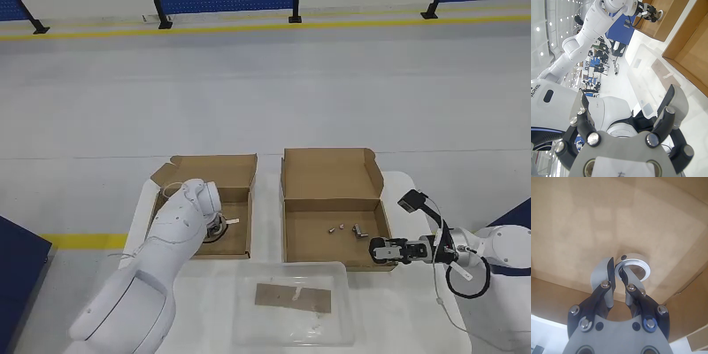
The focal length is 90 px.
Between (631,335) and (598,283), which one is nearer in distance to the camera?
(631,335)

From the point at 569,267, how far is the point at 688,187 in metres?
0.193

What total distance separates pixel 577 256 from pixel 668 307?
0.659 ft

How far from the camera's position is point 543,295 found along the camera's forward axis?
0.152 metres

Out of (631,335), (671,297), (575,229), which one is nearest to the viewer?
(631,335)

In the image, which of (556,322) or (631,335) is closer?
(631,335)

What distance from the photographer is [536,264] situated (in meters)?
0.151

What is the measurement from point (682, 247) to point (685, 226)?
1.12 inches

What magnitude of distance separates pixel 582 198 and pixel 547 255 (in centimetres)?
10.9

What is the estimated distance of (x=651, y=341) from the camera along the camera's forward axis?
0.050 meters

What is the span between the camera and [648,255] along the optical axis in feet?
0.432

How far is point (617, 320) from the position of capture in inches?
6.35

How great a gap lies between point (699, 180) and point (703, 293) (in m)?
0.141

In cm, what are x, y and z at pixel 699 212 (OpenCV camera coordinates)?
(9.5, -6.3, 9.6)

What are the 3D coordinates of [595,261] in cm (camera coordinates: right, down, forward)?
(-3.9, -0.6, 14.4)

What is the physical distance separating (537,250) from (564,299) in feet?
0.319

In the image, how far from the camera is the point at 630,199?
96 mm

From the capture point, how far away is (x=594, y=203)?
0.099 metres

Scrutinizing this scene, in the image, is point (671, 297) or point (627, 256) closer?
point (627, 256)

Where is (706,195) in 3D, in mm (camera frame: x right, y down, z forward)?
(88, -70, 77)

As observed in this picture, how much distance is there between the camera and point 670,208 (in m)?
0.097

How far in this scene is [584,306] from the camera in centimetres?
7.3

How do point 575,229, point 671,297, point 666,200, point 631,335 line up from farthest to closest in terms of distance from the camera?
point 671,297, point 575,229, point 666,200, point 631,335
